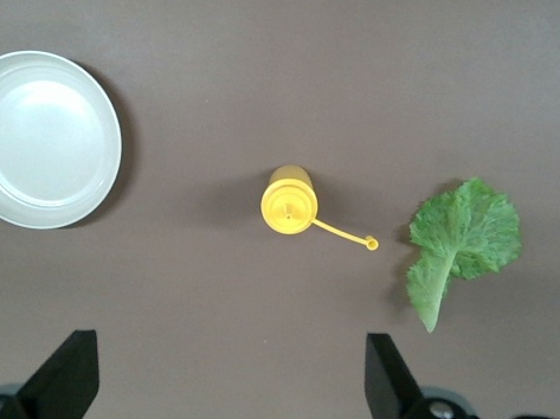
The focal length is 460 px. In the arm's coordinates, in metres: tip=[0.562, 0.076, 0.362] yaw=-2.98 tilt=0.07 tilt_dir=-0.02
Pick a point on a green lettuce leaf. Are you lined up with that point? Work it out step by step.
Green lettuce leaf: at (467, 233)
Going straight down, the gripper lands at: (268, 222)
Gap right in the image ≈ 0.210 m
Gap up in the image ≈ -0.038 m
Image right, in the arm's axes = (cos(yaw), sin(yaw)) = (cos(-2.98), sin(-2.98)) = (-0.987, -0.161)
Image up, in the arm's axes = (-sin(yaw), cos(yaw)) = (0.161, -0.987)
Move = gap right · image right + gap up · image up = 0.210 · (-0.987, -0.161) + (-0.038) · (0.161, -0.987) = (-0.213, 0.004) m
Goal = tip + move = (0.562, 0.076) + (-0.213, 0.004) = (0.349, 0.080) m
Length of the move = √((-0.213)² + 0.004²) = 0.213 m
Lined up (within 0.02 m)? 0.213 ≥ 0.02, so no
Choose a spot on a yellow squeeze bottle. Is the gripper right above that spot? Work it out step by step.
Yellow squeeze bottle: at (290, 201)
Going straight down, the gripper lands at: (268, 222)
Gap right in the image ≈ 0.019 m
Gap up in the image ≈ 0.018 m
Image right, in the arm's axes = (cos(yaw), sin(yaw)) = (cos(-2.98), sin(-2.98)) = (-0.987, -0.161)
Image up, in the arm's axes = (-sin(yaw), cos(yaw)) = (0.161, -0.987)
Move = gap right · image right + gap up · image up = 0.019 · (-0.987, -0.161) + 0.018 · (0.161, -0.987) = (-0.016, -0.021) m
Goal = tip + move = (0.562, 0.076) + (-0.016, -0.021) = (0.546, 0.055) m
Length of the move = √((-0.016)² + (-0.021)²) = 0.026 m
Lined up (within 0.02 m)? 0.026 ≥ 0.02, so no
